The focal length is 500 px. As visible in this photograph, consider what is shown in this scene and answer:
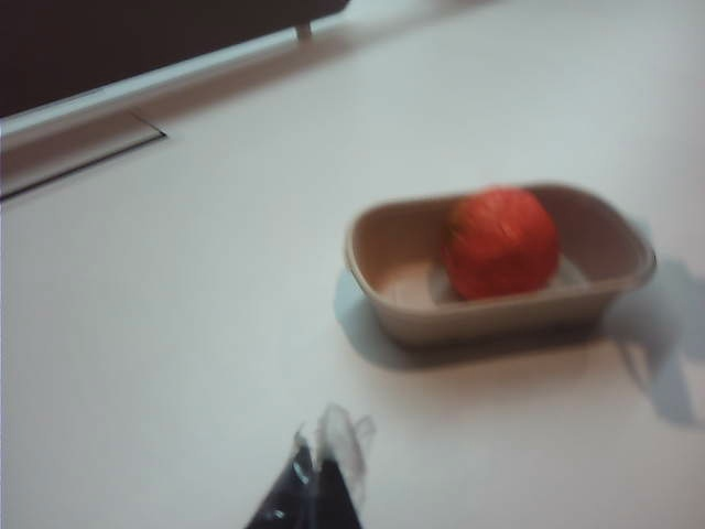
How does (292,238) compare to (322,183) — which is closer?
(292,238)

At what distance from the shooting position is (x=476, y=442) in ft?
0.884

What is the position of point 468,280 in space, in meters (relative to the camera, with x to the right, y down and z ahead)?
(0.067, 0.009, 0.315)

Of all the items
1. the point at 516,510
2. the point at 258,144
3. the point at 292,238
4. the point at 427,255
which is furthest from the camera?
the point at 258,144

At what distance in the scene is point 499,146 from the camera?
1.681ft

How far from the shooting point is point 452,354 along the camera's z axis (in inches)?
12.37

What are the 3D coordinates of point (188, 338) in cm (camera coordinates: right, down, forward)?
(-11.3, 4.8, 32.7)

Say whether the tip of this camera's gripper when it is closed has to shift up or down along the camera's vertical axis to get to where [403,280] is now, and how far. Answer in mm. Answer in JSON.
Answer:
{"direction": "up", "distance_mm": 27}

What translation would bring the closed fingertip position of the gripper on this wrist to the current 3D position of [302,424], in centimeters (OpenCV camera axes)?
(-2.4, 5.1, 18.4)

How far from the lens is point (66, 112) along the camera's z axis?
589mm

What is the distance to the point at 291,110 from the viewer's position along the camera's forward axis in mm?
586

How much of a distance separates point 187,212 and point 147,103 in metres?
0.253

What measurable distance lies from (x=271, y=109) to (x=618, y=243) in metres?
0.412

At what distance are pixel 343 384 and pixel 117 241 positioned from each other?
233 millimetres

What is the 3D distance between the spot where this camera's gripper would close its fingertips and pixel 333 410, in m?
0.196

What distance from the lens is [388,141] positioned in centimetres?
52.5

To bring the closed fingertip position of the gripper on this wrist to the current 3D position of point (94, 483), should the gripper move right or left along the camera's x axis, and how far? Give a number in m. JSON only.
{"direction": "left", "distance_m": 0.127}

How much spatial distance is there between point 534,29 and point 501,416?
71.5 centimetres

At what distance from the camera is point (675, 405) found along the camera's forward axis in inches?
11.21

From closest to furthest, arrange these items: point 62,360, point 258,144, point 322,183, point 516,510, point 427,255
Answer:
point 516,510, point 62,360, point 427,255, point 322,183, point 258,144

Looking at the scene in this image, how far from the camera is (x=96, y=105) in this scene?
23.88 inches

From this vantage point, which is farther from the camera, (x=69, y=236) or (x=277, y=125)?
(x=277, y=125)

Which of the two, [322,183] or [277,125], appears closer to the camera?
[322,183]

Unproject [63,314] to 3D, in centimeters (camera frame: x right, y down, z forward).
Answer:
(-20.5, 3.4, 34.6)

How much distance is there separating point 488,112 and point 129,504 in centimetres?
50.7

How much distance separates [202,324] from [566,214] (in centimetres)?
27.1

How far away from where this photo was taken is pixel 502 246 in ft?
0.980
